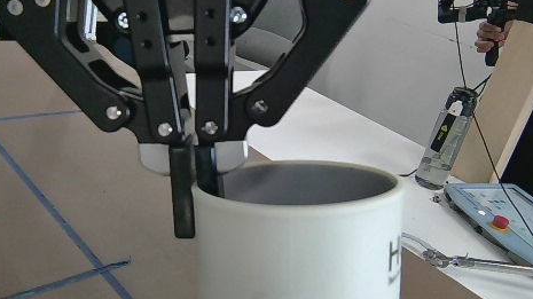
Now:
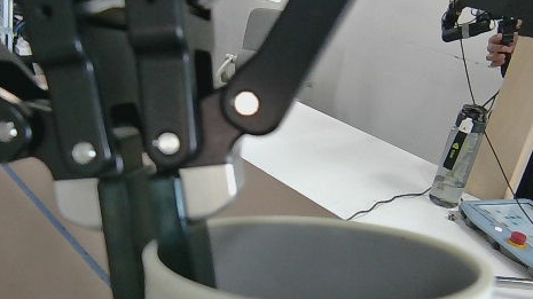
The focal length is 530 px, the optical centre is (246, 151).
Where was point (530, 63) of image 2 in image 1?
[523, 48]
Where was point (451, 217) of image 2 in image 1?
[435, 198]
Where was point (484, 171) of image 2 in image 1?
[471, 155]
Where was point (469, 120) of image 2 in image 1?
[459, 103]
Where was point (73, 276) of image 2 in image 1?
[51, 243]
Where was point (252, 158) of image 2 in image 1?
hidden
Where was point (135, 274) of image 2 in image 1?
moved
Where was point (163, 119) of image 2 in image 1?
moved
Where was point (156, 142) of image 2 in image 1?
moved
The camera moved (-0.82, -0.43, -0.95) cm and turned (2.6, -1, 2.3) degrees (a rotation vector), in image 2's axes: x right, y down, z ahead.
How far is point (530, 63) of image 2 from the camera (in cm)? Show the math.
In image 1: (523, 48)
Lens distortion: small
Corrected for the turn = (523, 48) rotated by (-2.6, 1, -2.3) degrees = (529, 61)
Parallax in y = 61 - 63 = -2 px, too small to triangulate
Depth by eye: about 118.5 cm
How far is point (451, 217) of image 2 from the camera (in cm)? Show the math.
In image 1: (435, 198)
Lens distortion: small
Corrected for the turn = (435, 198) rotated by (-2.6, 1, -2.3) degrees = (449, 215)
Parallax in x = 449 - 451 = -2 px, too small to triangulate
Depth by eye: about 118.0 cm
